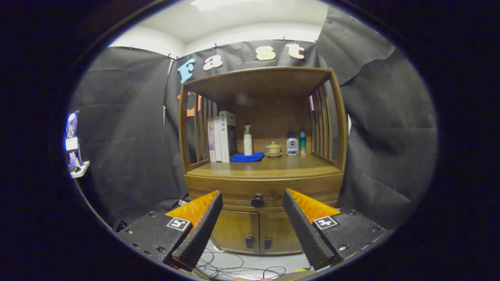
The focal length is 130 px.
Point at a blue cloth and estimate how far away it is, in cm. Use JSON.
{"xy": [238, 158], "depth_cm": 57.7}
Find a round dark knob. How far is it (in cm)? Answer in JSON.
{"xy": [258, 201], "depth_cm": 31.1}
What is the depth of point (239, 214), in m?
0.36
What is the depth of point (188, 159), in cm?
41.7
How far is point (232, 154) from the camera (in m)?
0.62
